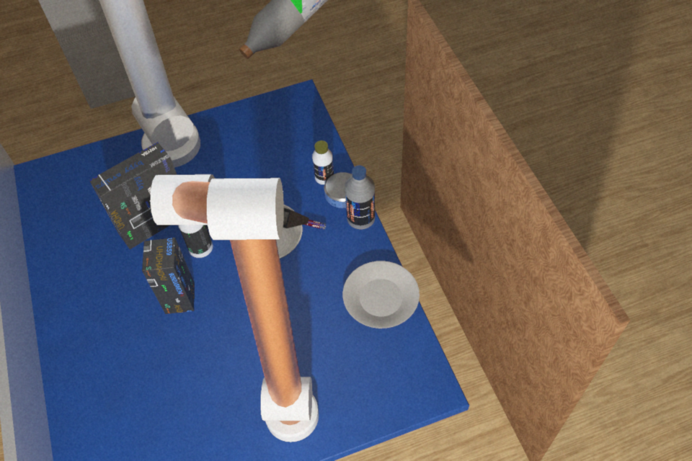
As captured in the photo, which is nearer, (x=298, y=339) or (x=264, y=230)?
(x=264, y=230)

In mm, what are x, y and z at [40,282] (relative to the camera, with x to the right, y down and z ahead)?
(-675, 114, 1596)

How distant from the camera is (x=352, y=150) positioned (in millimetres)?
2730

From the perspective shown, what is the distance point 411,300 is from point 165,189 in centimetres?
62.9

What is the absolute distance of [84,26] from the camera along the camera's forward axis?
2599 mm

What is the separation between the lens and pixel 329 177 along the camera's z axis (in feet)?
5.53

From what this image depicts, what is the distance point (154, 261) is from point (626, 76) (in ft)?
7.26

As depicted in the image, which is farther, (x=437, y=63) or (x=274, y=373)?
(x=437, y=63)

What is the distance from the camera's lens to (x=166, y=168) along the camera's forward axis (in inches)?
60.31

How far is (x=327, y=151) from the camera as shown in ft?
5.39

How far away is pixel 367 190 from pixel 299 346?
358 millimetres

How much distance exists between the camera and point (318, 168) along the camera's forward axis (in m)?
1.67

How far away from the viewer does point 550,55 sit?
297.0 cm

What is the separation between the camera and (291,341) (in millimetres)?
1157

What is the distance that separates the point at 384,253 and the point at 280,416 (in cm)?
46.4

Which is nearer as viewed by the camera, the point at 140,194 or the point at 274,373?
the point at 274,373

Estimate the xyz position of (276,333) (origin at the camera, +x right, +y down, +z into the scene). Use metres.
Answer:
(-0.106, 0.158, 1.104)

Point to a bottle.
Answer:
(360, 199)
